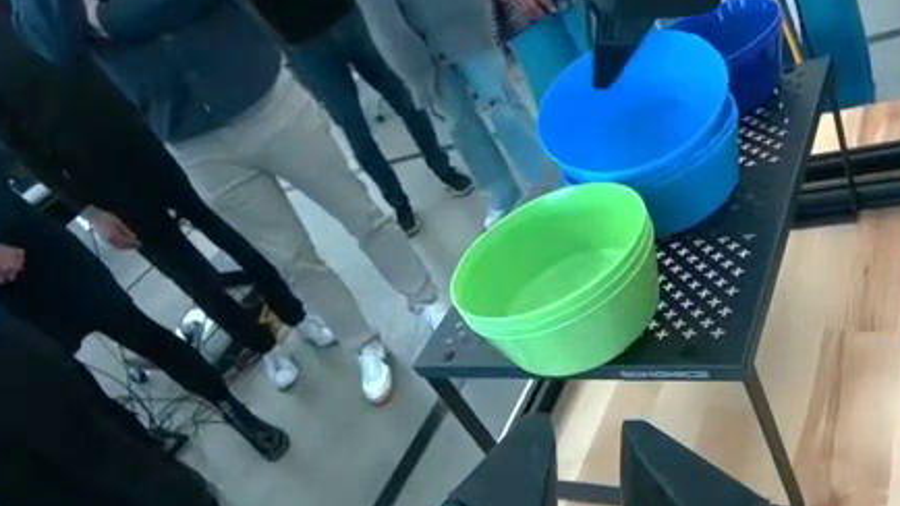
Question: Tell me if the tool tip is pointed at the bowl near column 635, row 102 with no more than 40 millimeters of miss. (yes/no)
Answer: no

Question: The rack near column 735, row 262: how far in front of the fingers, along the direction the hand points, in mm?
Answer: around 280 millimeters

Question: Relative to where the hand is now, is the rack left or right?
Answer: right

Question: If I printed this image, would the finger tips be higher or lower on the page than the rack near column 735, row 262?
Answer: lower

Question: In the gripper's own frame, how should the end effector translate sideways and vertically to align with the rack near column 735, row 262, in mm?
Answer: 106 millimeters right, then 40 millimeters down

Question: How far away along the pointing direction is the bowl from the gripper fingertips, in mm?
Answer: around 386 millimeters

